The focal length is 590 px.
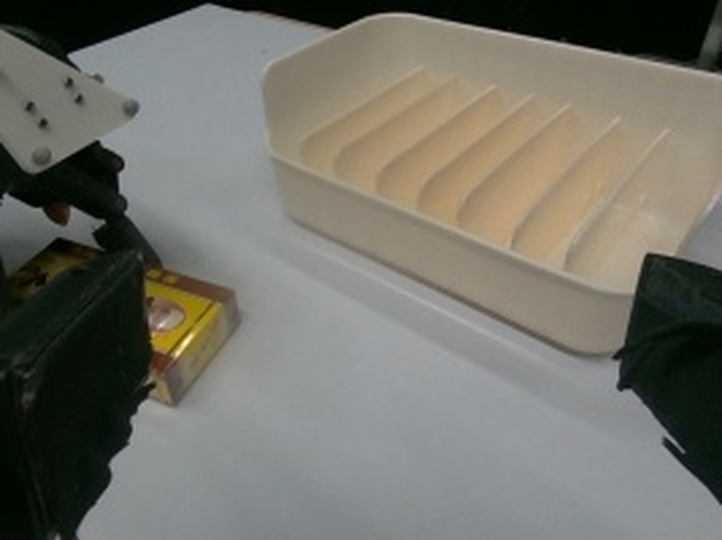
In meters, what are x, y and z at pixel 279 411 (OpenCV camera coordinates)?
(-0.037, 0.063, 0.263)

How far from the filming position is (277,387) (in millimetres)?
273

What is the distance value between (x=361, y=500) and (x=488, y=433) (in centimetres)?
6.2

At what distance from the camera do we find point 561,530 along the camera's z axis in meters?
0.223

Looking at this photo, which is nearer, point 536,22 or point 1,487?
point 1,487

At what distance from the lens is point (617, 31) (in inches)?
64.69

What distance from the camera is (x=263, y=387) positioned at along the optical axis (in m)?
0.273

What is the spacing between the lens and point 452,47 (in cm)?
37.8

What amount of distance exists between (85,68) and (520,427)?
54.8cm

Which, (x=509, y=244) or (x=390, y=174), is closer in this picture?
(x=509, y=244)

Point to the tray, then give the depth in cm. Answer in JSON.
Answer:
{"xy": [431, 241], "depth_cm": 29.4}

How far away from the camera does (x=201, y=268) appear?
338 mm

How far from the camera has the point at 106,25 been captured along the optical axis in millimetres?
1244

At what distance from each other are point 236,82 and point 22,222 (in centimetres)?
24.3

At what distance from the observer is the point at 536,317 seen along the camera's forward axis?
28.0 cm

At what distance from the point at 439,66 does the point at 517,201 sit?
0.401 ft

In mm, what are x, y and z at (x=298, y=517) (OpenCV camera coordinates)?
(-24, 95, 227)

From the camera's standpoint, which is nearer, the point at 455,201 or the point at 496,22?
the point at 455,201
